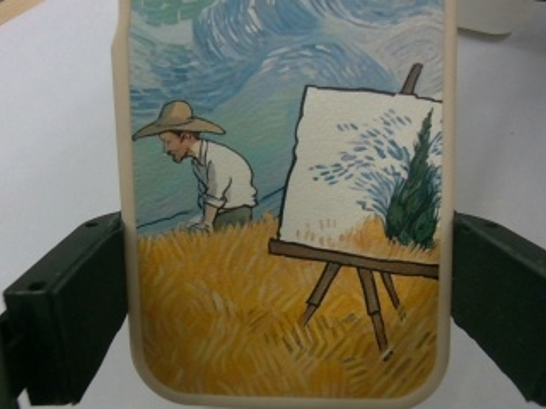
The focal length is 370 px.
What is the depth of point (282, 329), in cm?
8.4
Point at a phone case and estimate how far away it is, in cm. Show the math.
Location: (285, 140)
Opposite edges: (123, 203), (451, 203)
Apparent size = 451 - 123 = 328 px
Actual size: about 7.4 cm
Depth = focal length * actual size / apparent size = 370 * 7.4 / 328 = 8.3 cm
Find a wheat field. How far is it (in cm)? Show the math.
Location: (231, 345)
Opposite edges: (141, 304), (436, 310)
Apparent size = sqrt((436 - 141)^2 + (310 - 304)^2) = 295 px
Actual size: about 6.7 cm
Depth = focal length * actual size / apparent size = 370 * 6.7 / 295 = 8.4 cm
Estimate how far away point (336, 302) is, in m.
0.083
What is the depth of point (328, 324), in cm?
8.3
